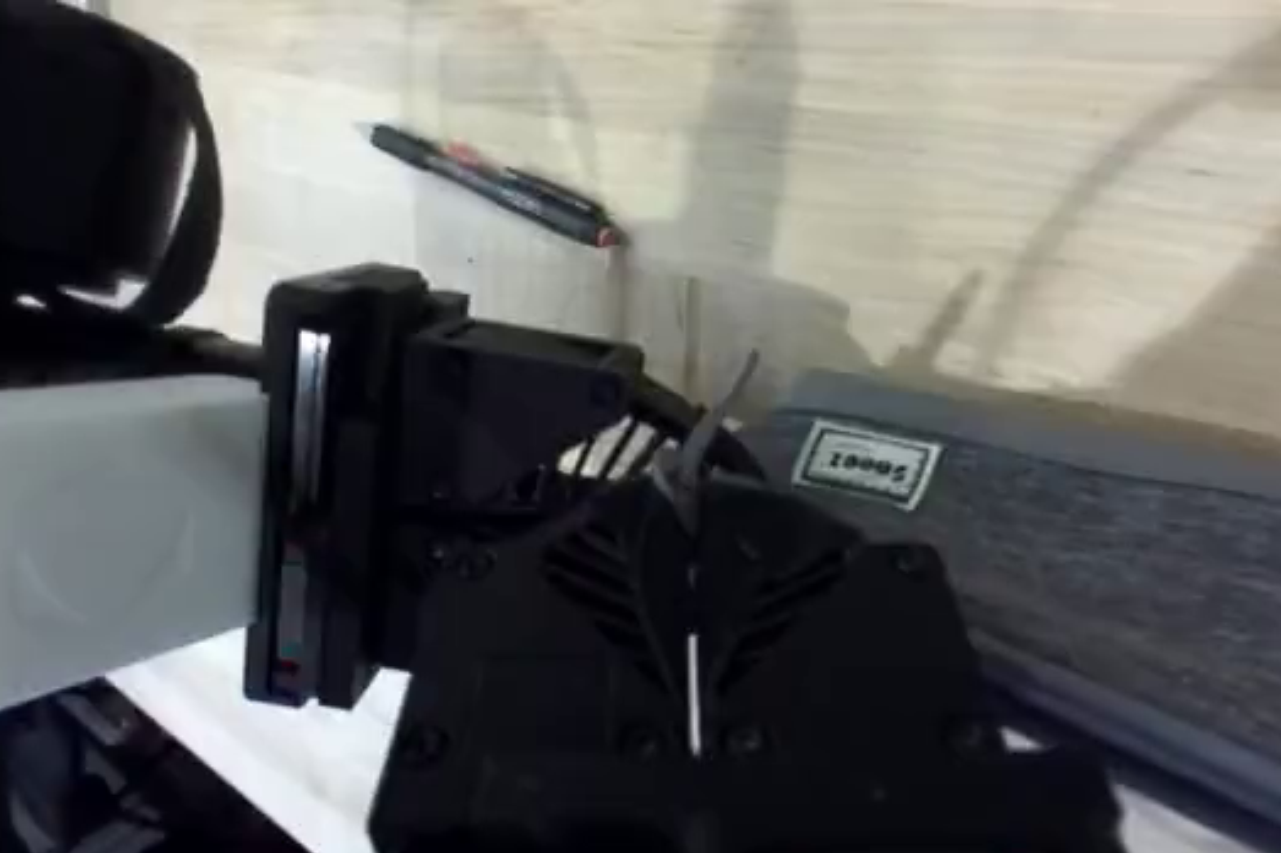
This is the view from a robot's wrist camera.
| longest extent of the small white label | 0.034 m |
